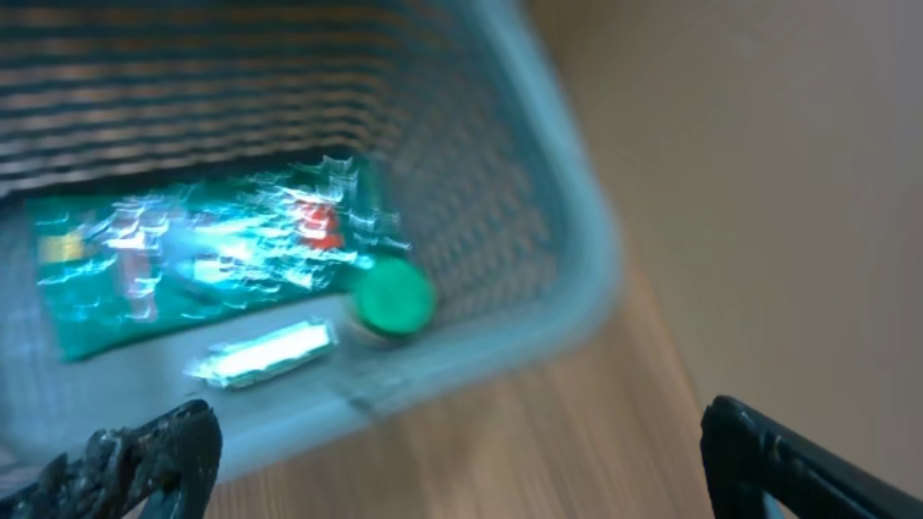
> Quick one: is the green packet seen at (178, 257) right or left of the gripper in the frame?
left
> right or left: where does the green packet seen at (178, 257) have to go to get to the green round cap seen at (392, 293)?
right
